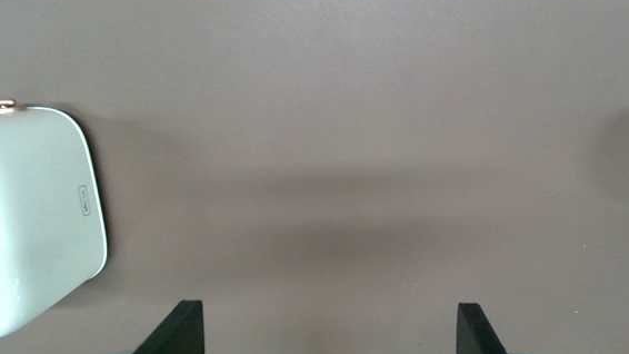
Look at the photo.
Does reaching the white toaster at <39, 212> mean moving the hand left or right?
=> left
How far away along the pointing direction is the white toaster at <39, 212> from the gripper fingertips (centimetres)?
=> approximately 28.3 centimetres
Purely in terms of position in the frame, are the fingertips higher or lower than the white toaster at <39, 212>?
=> lower
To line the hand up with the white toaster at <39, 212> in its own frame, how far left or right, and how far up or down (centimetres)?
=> left by 32.7 centimetres, down by 2.8 centimetres
